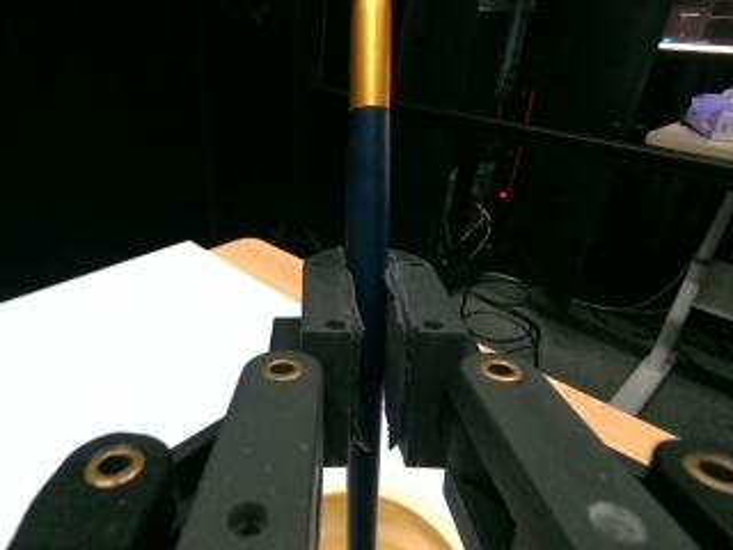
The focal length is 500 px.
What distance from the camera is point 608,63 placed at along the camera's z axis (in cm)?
144.3

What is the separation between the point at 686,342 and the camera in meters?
1.77

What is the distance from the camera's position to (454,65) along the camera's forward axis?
1.39 m

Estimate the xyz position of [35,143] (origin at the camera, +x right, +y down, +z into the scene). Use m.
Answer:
(-0.678, -0.271, 0.956)

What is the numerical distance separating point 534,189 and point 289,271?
150.6cm

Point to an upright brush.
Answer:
(367,230)

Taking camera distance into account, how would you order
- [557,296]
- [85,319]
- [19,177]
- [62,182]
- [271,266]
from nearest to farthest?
[85,319] → [271,266] → [19,177] → [62,182] → [557,296]

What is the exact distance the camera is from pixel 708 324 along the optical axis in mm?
1793

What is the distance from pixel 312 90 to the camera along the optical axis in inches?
55.34

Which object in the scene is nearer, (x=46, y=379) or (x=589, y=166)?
(x=46, y=379)

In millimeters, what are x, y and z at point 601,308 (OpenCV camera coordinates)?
(820, 117, 1832)

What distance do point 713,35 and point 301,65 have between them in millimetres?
1021

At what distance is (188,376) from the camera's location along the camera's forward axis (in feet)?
1.30

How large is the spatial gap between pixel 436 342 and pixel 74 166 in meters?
1.20

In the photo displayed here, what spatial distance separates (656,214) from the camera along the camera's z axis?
1710 millimetres

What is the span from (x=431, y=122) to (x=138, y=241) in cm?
79.4

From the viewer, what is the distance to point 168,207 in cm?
129.8

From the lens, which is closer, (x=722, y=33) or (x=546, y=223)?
(x=722, y=33)
